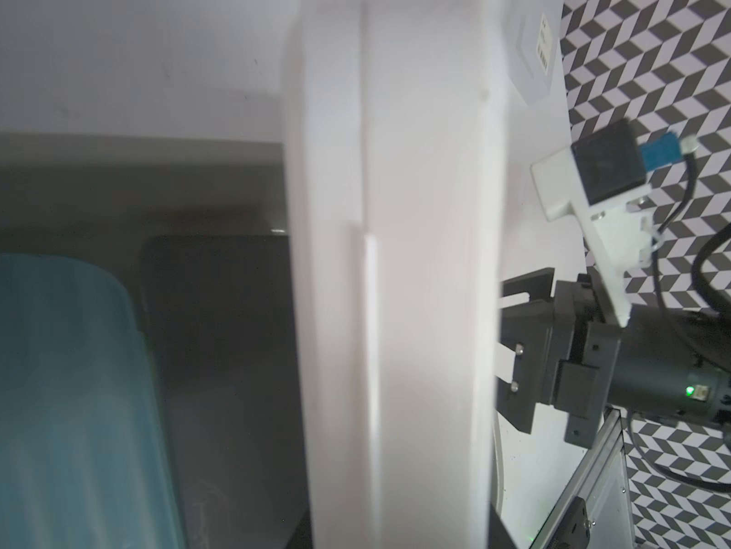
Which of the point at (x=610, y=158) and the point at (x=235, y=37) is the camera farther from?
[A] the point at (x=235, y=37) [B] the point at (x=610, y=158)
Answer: A
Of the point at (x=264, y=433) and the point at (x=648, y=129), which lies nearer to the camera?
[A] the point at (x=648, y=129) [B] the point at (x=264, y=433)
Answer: B
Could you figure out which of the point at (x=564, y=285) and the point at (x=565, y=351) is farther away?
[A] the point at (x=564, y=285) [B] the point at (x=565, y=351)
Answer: A
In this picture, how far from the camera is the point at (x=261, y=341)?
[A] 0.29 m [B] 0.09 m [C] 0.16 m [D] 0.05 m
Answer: C
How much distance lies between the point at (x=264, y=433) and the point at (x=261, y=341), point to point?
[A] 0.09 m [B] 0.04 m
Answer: B
